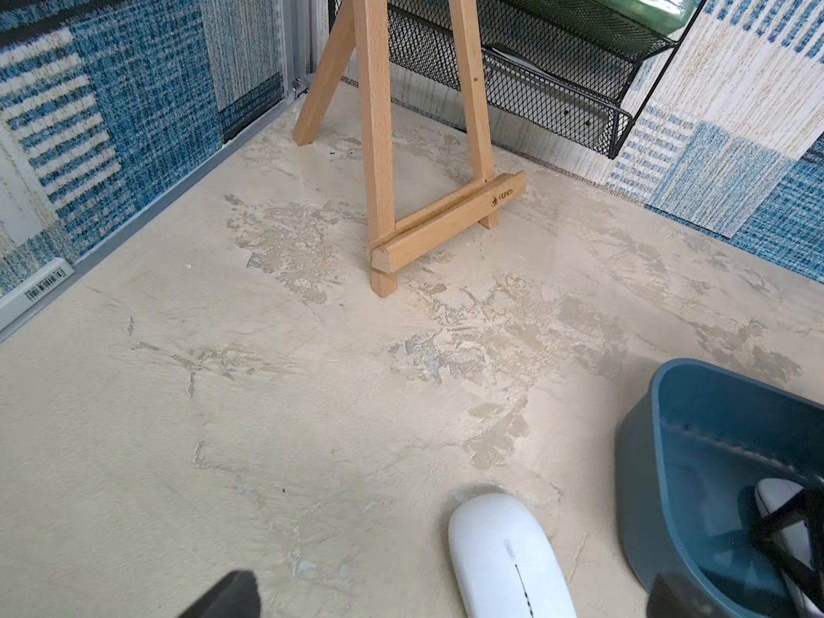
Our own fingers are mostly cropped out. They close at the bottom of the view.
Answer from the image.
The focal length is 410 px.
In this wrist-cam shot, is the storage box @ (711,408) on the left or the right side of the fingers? right
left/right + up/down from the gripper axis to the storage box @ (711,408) 201 millimeters to the right and 93 millimeters down
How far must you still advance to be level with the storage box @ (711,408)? 212 millimeters
